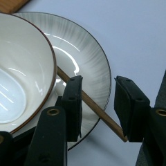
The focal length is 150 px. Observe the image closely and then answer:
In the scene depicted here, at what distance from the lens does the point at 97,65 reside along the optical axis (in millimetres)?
186

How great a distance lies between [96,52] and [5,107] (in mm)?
119

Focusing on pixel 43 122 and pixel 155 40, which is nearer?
pixel 43 122

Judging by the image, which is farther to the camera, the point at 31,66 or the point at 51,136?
the point at 31,66

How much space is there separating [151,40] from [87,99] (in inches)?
6.57

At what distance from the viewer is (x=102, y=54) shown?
0.183 metres

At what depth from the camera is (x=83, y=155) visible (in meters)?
0.163

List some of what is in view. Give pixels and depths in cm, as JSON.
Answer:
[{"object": "bowl", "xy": [32, 62], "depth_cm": 16.2}, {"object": "plate", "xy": [91, 66], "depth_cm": 19.2}, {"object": "chopstick", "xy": [91, 104], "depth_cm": 15.9}]

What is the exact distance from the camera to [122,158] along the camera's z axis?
0.168 meters

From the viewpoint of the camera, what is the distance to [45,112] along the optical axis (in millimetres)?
72

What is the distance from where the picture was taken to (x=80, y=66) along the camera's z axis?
19.7cm

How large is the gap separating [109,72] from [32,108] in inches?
3.65

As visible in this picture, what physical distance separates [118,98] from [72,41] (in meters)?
0.131

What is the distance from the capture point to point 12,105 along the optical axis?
0.486ft

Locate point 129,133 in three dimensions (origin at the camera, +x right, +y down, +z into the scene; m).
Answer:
(0.025, 0.027, 0.081)

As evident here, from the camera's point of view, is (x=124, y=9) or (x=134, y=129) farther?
(x=124, y=9)

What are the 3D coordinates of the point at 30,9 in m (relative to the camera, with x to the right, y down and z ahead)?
(-0.085, -0.118, 0.240)

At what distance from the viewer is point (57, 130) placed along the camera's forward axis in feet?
0.197
